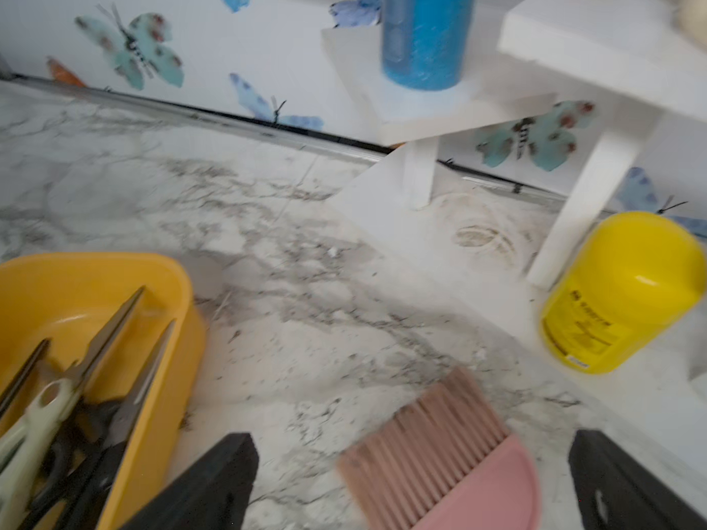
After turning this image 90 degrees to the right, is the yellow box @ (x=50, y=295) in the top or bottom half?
top
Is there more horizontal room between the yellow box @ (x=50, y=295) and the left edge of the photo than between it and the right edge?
no
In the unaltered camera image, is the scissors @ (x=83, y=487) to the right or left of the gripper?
left
